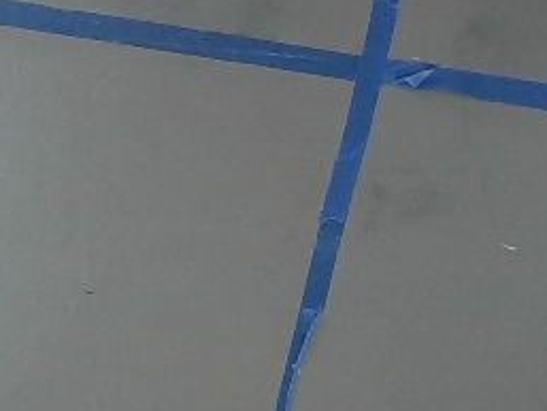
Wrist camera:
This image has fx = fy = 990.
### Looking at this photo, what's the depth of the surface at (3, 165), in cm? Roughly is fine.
38 centimetres

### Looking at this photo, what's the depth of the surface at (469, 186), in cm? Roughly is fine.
41 centimetres

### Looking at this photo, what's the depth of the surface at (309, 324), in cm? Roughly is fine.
42 centimetres

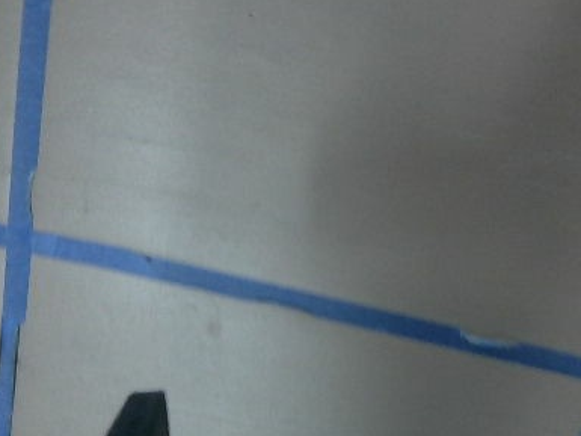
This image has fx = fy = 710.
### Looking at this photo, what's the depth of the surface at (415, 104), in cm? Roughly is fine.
25 centimetres

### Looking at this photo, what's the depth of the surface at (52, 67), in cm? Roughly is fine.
26 centimetres

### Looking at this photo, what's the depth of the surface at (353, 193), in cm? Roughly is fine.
26 centimetres

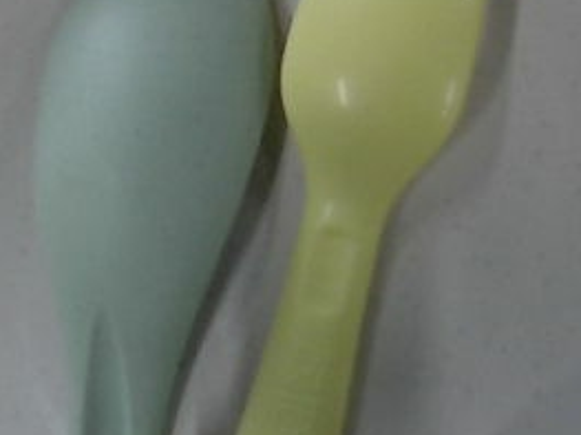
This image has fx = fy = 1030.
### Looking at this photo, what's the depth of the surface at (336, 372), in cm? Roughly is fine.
16 centimetres

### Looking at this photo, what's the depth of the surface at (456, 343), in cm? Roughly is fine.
16 centimetres

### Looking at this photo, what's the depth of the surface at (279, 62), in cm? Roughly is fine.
16 centimetres

